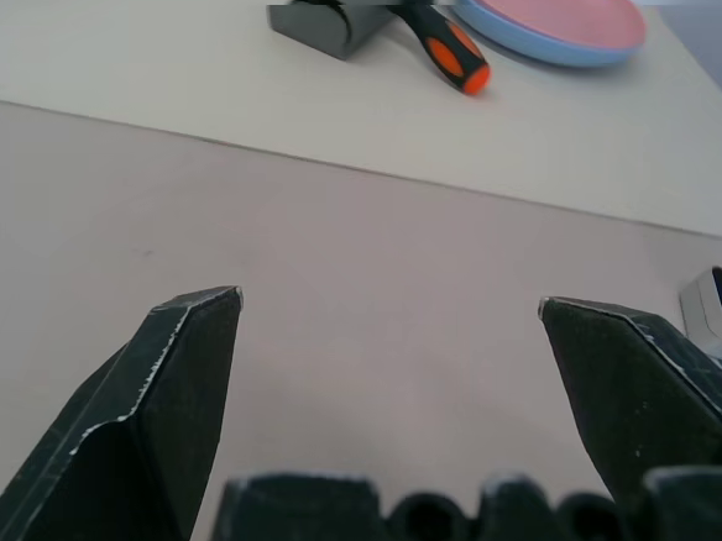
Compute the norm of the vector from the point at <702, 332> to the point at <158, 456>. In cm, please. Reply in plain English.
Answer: Close to 25.4 cm.
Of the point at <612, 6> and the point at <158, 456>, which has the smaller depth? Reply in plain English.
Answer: The point at <158, 456>, by the look of it.
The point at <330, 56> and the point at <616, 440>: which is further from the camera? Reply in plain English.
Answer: The point at <330, 56> sits farther back.
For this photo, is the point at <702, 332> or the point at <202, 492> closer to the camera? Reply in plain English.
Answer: It's the point at <202, 492>.
